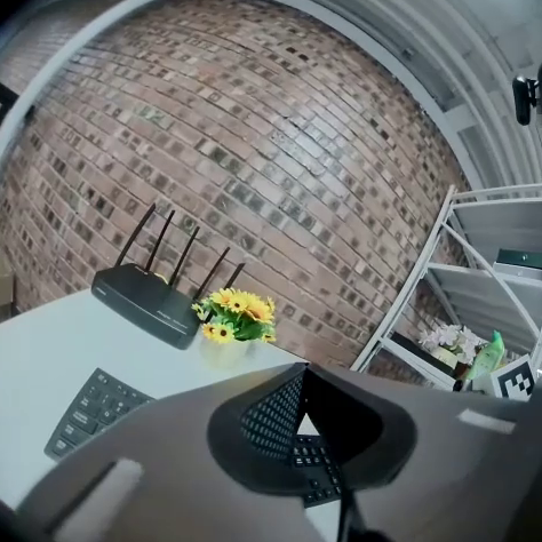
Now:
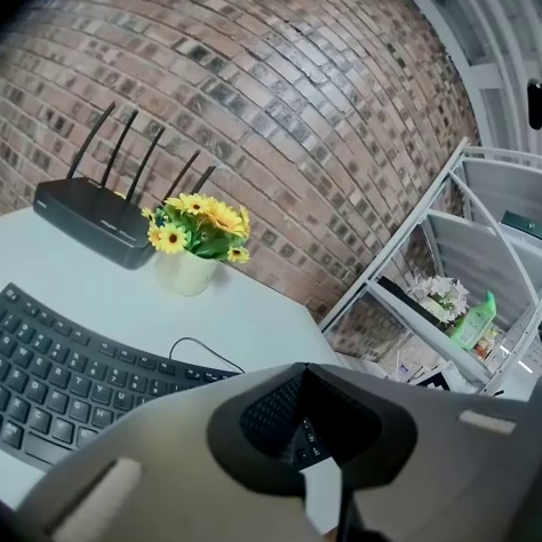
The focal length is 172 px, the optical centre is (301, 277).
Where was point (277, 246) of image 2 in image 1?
[296, 317]
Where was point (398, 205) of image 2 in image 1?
[399, 265]
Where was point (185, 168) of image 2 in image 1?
[219, 260]
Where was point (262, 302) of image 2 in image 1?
hidden
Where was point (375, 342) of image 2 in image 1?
hidden
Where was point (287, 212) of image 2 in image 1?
[303, 288]
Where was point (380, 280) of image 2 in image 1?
[393, 336]
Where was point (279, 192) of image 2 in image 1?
[295, 273]
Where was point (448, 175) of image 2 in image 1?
[442, 226]
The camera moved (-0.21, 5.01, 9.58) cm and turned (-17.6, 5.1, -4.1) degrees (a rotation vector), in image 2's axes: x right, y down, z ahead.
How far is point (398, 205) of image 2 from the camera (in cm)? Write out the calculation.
In image 1: (399, 265)
Lens distortion: too large to triangulate
Estimated depth: about 65.7 cm
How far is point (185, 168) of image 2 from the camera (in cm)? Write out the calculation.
In image 1: (219, 260)
Lens distortion: too large to triangulate
Estimated depth: about 31.2 cm
